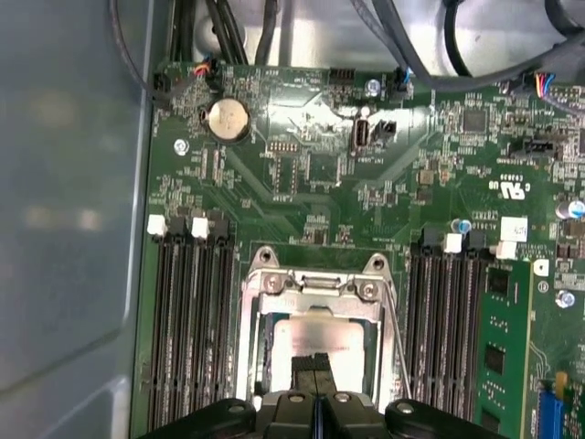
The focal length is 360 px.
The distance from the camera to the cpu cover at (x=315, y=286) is 0.174 metres.
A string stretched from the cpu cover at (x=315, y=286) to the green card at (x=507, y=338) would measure 0.086 metres.
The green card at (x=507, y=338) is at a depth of 0.154 metres.
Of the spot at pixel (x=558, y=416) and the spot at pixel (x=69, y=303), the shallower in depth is the spot at pixel (x=69, y=303).
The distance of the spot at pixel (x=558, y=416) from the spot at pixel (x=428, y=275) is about 0.086 metres.
